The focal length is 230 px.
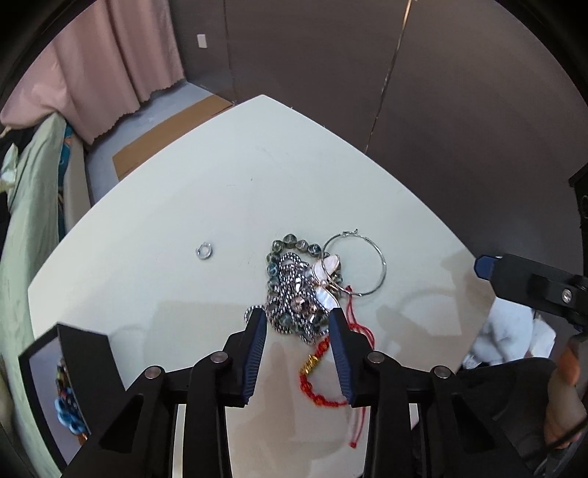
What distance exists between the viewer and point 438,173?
0.454 meters

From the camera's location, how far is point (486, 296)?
0.483ft

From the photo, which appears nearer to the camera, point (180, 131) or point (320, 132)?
point (320, 132)

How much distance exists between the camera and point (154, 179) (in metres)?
0.193

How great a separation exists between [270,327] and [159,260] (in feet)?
0.345

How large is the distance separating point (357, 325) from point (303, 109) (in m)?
0.755

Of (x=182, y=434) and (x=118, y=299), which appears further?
(x=118, y=299)

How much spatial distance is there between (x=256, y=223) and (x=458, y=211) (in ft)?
1.806

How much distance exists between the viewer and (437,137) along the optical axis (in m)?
0.393

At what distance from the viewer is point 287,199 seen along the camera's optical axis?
0.183 meters

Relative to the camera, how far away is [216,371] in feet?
0.229

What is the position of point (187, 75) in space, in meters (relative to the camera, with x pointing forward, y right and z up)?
(1.041, -0.741, 1.231)

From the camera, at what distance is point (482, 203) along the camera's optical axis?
39.6 cm

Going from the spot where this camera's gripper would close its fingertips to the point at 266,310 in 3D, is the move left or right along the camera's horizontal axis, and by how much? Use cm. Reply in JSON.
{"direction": "left", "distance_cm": 1.9}

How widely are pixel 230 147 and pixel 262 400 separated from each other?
0.226 m

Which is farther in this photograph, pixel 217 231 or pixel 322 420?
pixel 217 231

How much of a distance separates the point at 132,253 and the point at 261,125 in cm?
18.7

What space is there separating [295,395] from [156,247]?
0.157 meters

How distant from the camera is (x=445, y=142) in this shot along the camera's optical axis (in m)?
0.385

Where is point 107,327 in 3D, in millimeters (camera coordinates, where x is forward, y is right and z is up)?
(136, -161, -61)

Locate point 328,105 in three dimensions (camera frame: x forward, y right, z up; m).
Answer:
(0.573, 0.099, 0.454)

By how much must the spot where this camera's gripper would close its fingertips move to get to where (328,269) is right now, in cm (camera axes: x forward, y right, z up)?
(2.5, 2.3, 2.5)

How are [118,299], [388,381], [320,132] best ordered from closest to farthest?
[388,381], [118,299], [320,132]

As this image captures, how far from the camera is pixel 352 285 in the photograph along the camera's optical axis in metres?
0.157

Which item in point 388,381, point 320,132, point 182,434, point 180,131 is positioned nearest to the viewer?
point 388,381

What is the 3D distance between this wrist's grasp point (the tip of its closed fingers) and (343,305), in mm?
39

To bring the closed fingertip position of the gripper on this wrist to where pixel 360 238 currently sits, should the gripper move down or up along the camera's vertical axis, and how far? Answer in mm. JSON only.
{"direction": "up", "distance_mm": 48}
